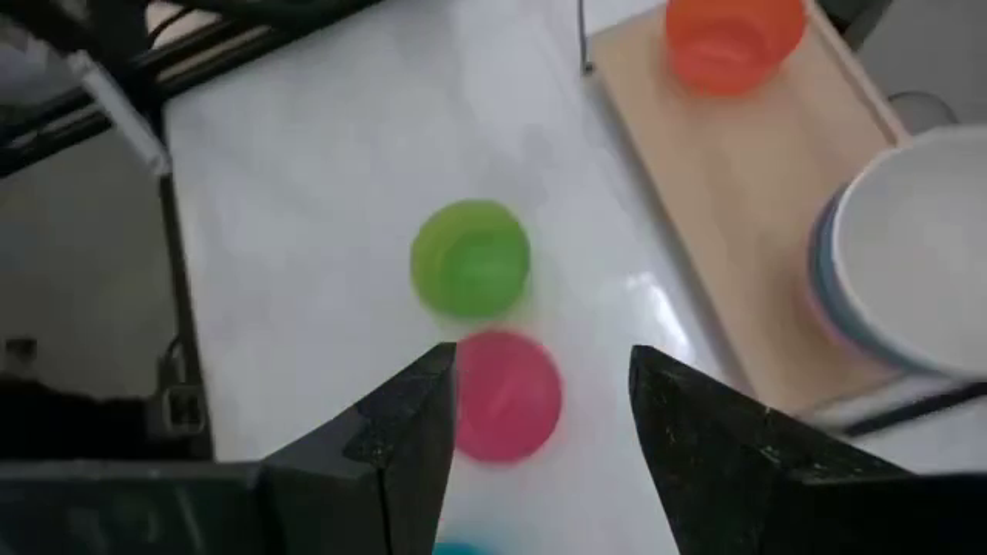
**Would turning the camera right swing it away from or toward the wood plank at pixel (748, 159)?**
toward

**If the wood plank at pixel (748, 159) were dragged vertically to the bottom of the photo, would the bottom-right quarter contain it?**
yes

